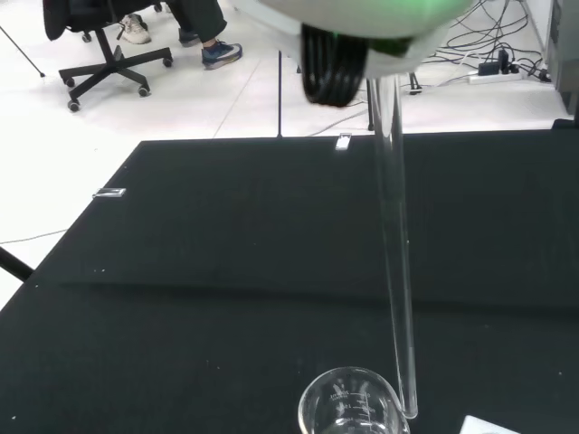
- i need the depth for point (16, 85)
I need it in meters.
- Approx. 3.13 m.
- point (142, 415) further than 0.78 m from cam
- No.
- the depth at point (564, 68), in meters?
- Approx. 2.10 m.
